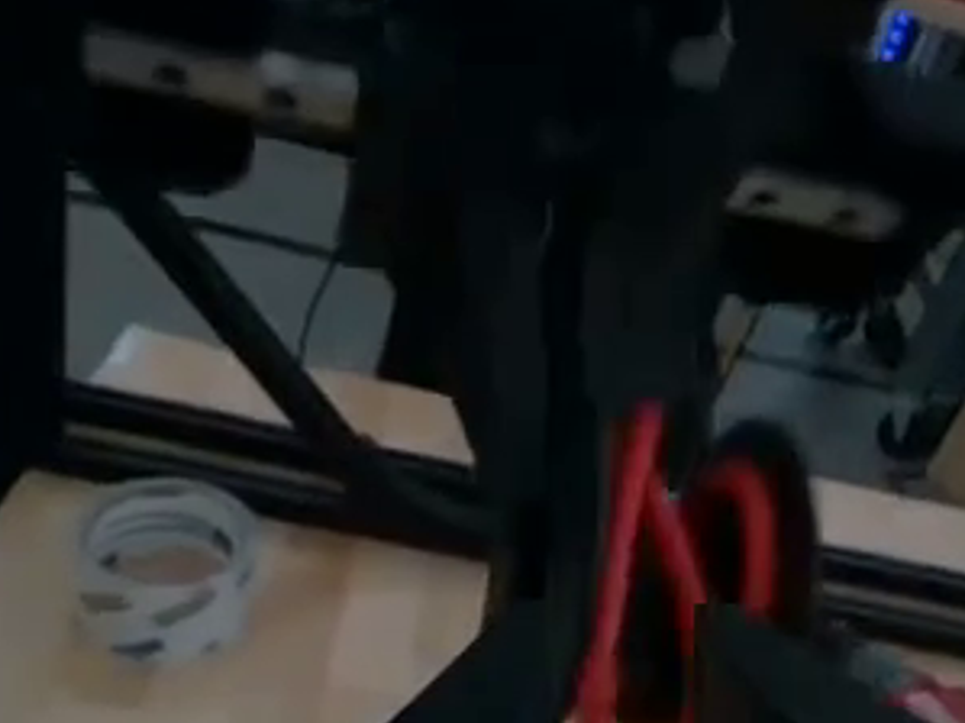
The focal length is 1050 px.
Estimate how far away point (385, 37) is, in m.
0.193
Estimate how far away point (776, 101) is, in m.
0.207
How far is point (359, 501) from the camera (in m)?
0.653
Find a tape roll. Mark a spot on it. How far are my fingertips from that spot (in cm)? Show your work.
Where the fingertips would meet: pixel (624, 646), depth ~ 10.9 cm
Tape roll: pixel (166, 618), depth ~ 52.5 cm
Ahead = object depth - fingertip depth = 52.5 - 10.9 = 41.6 cm
Right of the fingertips ~ -18.9 cm
Down from the fingertips ~ 5.7 cm
Distance = sqrt(ahead**2 + right**2 + down**2) = sqrt(41.6**2 + (-18.9)**2 + 5.7**2) = 46.0 cm
